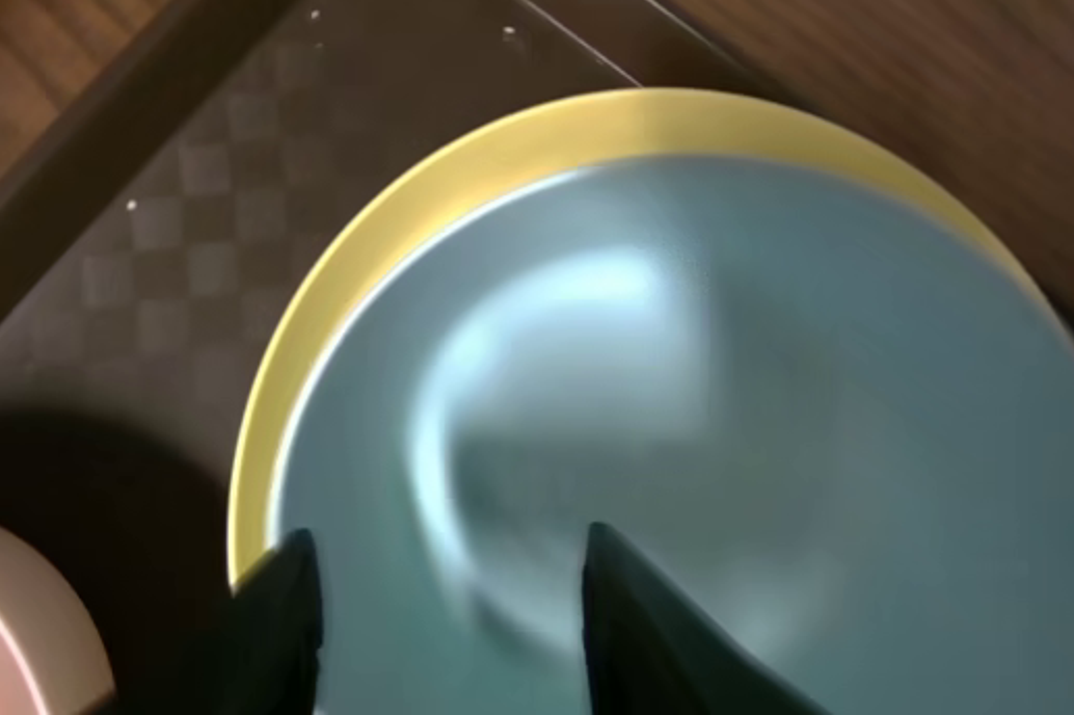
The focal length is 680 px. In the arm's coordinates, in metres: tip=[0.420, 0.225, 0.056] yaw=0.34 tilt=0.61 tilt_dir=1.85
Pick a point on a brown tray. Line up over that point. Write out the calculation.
Brown tray: at (32, 400)
Going straight down, the gripper lands at: (427, 539)
Offset right in the image: about -0.093 m
Offset up in the image: about 0.031 m
Image right, in the arm's axes = (cos(yaw), sin(yaw)) = (cos(0.34), sin(0.34)) = (0.943, 0.333)
Image up, in the arm's axes = (-sin(yaw), cos(yaw)) = (-0.333, 0.943)
Move = offset right * image right + offset up * image up = -0.093 * (0.943, 0.333) + 0.031 * (-0.333, 0.943) = (-0.098, -0.002) m
New position = tip + move = (0.420, 0.225) + (-0.098, -0.002) = (0.322, 0.223) m
Length of the move = sqrt((-0.098)^2 + (-0.002)^2) = 0.098 m
Lined up to begin with (within 0.02 m)? 0.098 >= 0.02, so no
